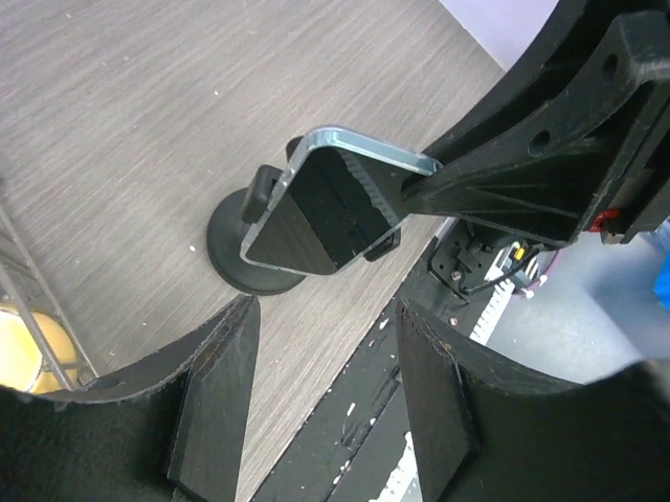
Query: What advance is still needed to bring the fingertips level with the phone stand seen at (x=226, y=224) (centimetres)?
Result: About 19.3 cm
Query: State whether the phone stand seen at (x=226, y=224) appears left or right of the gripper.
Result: Left
